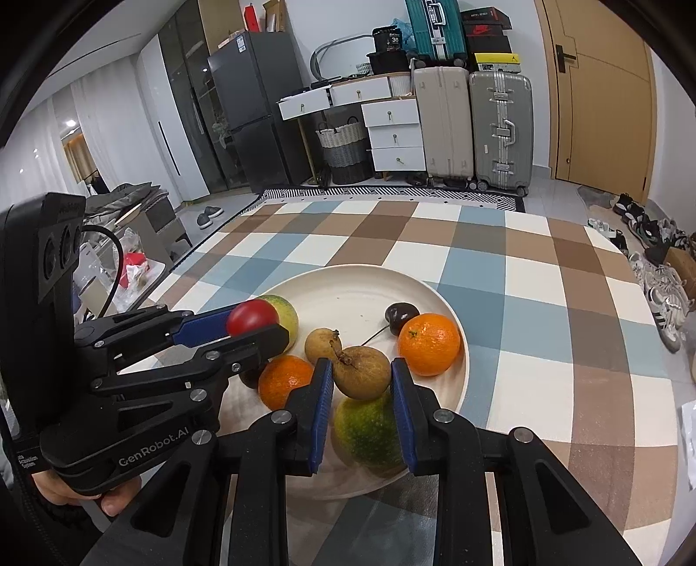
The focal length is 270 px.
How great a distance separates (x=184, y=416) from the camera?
0.068 meters

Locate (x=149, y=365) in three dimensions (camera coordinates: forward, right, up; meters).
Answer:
(0.272, -0.287, -0.087)

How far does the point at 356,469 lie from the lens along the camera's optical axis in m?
0.155

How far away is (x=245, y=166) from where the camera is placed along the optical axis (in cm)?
225.0

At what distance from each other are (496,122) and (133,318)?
5.910ft

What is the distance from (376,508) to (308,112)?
2251mm

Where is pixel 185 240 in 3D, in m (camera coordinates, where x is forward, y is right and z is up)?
(1.874, -1.490, 0.513)

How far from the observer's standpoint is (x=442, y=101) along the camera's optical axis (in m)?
1.276

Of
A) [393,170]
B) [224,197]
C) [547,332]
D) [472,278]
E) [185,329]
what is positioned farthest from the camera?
[224,197]

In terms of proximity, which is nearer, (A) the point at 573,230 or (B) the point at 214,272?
(A) the point at 573,230

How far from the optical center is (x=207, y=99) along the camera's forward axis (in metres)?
1.879

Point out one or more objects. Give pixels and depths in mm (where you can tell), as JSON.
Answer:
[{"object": "cream plate", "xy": [348, 283], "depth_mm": 279}, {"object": "brown stemmed fruit", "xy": [363, 379], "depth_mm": 115}, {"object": "red tomato", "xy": [250, 320], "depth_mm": 144}, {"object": "dark cherry", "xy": [401, 318]}]

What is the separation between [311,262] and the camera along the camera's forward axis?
0.356 metres

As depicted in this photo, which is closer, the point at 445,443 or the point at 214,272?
the point at 445,443

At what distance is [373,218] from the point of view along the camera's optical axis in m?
0.416

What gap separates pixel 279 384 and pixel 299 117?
2316 millimetres

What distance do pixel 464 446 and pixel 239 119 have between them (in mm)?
2738

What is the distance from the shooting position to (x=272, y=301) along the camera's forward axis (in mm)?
223
